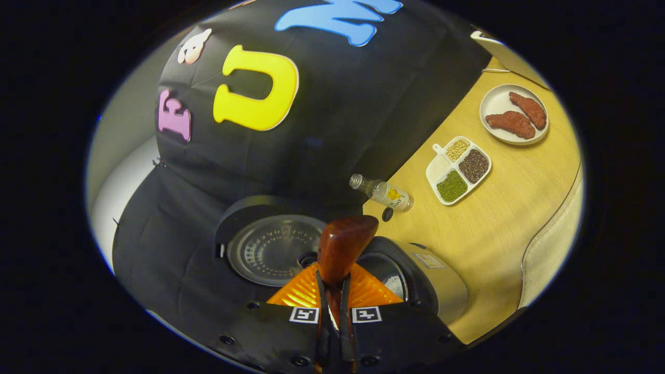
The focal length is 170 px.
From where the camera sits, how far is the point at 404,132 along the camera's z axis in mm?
502

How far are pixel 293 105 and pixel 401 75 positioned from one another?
1.209ft

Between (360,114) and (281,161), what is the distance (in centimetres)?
35.6

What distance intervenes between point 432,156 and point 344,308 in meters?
0.534

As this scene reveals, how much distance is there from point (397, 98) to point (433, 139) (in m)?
0.200

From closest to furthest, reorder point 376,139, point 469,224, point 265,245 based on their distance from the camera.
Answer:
point 265,245 < point 469,224 < point 376,139

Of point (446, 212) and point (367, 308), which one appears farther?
point (446, 212)

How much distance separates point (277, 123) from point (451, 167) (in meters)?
0.554

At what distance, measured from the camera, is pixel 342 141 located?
1.806 feet

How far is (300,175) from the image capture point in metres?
0.657

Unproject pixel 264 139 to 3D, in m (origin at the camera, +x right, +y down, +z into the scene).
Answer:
(-0.259, -0.216, 0.554)

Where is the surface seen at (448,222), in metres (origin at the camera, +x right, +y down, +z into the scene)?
(0.271, 0.086, 0.319)

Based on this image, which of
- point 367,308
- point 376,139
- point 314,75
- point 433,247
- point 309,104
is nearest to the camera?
point 367,308

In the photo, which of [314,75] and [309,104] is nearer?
[314,75]

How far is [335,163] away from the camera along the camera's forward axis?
2.006 feet

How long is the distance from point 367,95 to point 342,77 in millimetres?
100

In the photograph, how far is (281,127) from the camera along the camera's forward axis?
1.694ft

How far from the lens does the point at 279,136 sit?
54.1 cm

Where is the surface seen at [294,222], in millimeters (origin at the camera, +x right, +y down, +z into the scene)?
(-56, 50, 223)

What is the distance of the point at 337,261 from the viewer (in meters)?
0.091

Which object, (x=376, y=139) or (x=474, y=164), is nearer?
(x=474, y=164)

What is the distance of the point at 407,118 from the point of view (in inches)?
18.37

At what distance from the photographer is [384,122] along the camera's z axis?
1.606 ft
